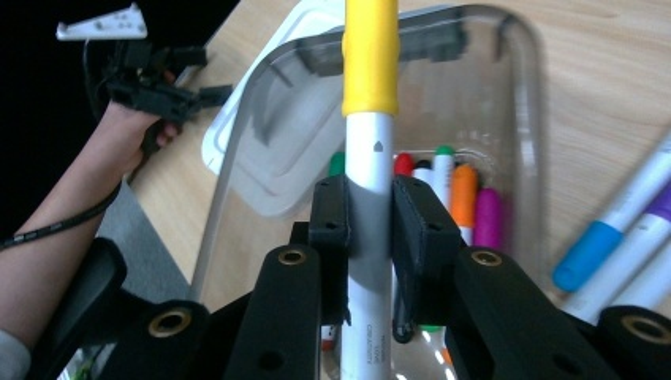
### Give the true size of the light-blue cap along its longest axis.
approx. 47 mm

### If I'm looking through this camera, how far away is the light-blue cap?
approx. 207 mm

